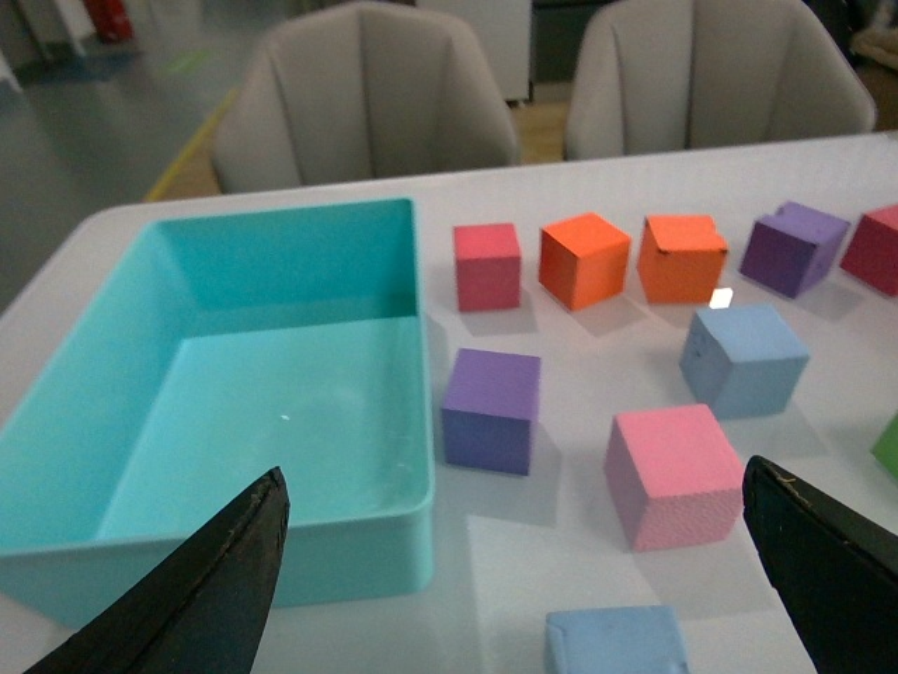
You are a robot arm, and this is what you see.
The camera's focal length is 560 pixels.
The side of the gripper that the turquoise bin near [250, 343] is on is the left.
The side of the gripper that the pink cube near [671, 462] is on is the right.
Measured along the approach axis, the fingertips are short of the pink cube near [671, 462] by 15.6cm.
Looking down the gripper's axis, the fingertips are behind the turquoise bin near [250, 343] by 36.2cm.
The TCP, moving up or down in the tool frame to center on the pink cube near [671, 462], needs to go 14.0cm down.
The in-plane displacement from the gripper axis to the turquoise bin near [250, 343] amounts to 18.7cm left and 18.2cm down.
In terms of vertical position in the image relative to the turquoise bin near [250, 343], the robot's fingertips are further down.
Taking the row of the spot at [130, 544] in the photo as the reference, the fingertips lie above it.
